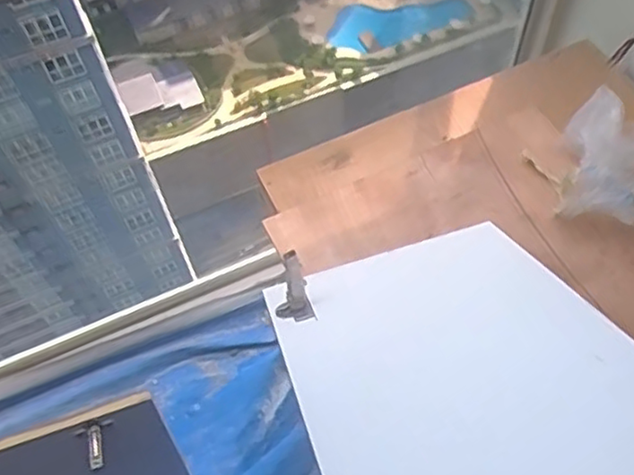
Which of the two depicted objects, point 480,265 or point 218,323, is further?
point 218,323

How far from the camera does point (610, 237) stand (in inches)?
34.85

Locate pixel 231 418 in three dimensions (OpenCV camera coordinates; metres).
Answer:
(-0.179, 0.381, 1.459)

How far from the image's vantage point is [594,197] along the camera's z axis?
2.806 ft

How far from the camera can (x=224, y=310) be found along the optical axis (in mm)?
1558

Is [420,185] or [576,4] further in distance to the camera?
[576,4]

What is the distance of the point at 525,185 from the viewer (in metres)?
0.935

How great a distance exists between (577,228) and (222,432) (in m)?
0.883

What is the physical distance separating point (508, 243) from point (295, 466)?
0.764m

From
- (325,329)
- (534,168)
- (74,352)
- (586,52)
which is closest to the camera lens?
(325,329)

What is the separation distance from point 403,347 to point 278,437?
71.2 cm

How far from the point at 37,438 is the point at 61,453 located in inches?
1.79

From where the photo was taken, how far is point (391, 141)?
1000 mm

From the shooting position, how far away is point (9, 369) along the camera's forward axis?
1.495m

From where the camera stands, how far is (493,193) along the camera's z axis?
0.938 meters

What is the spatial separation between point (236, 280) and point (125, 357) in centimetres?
29.1

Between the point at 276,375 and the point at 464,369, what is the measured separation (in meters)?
0.771

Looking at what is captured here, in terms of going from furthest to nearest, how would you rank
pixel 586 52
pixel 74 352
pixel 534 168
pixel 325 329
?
1. pixel 74 352
2. pixel 586 52
3. pixel 534 168
4. pixel 325 329

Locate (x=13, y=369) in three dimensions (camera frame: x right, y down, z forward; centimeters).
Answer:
(-65.0, 28.2, 149.8)

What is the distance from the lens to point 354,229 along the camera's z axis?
3.055 feet

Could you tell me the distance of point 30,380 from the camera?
1496 millimetres

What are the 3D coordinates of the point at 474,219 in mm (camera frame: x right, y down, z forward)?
(219, -25, 927)

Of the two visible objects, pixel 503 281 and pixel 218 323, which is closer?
pixel 503 281
